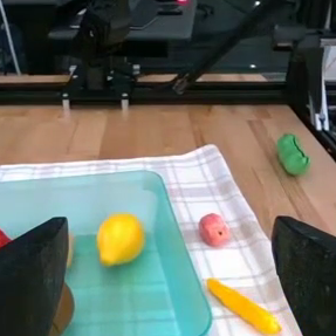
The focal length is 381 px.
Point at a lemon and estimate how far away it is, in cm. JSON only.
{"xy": [118, 240], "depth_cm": 33.2}
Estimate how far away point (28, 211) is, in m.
0.371
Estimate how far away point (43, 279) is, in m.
0.095
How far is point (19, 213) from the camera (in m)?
0.371
